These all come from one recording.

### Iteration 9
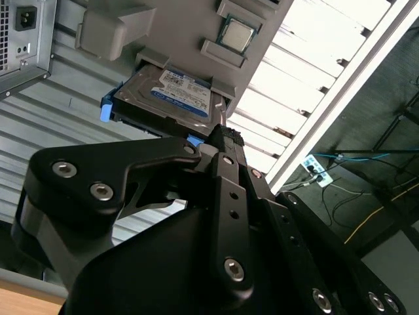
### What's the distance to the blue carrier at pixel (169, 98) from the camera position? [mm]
249


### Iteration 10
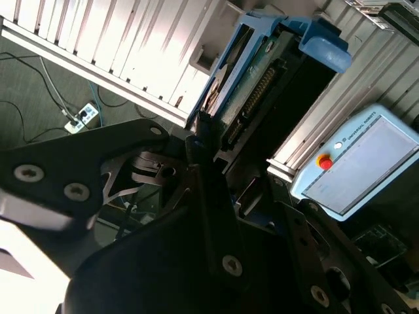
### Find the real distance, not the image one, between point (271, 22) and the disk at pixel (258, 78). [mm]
37

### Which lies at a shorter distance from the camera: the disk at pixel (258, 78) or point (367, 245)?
disk at pixel (258, 78)

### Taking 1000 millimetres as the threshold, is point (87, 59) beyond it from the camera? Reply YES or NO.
NO

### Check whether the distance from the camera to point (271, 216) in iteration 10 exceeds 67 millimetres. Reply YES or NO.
YES

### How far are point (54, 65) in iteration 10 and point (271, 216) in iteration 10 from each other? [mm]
1604


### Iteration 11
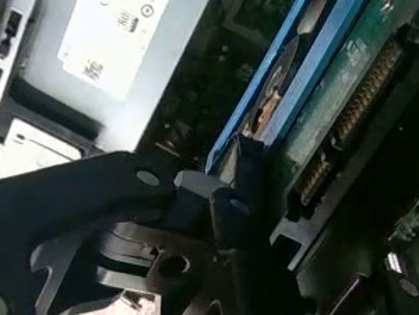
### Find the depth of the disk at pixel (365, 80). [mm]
120

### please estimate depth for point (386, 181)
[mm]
119

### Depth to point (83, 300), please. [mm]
100

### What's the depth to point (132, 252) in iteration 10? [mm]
64


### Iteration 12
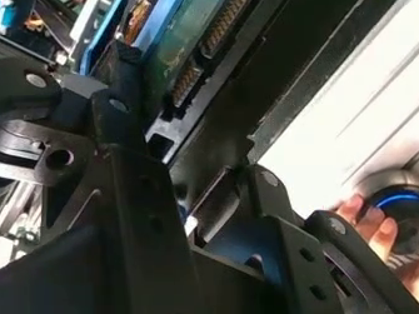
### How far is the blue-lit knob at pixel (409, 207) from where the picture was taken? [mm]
470

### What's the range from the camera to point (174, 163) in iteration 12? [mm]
131

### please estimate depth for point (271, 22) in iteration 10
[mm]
130

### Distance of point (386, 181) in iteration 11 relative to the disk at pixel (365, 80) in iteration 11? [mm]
22

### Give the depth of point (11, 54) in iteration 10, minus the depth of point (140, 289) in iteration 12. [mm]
1274

